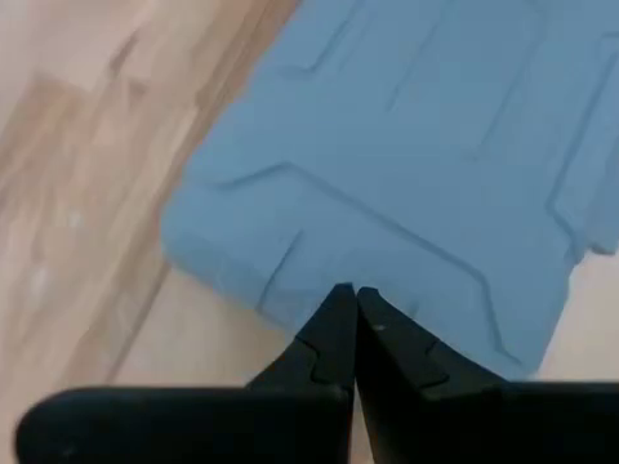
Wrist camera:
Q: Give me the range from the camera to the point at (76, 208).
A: 16.5 cm.
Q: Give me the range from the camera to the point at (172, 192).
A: 17.0 cm.
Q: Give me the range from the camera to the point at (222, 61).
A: 18.5 cm.
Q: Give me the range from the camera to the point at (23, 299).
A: 15.6 cm.
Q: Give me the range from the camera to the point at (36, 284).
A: 15.7 cm.
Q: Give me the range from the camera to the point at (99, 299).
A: 15.8 cm.
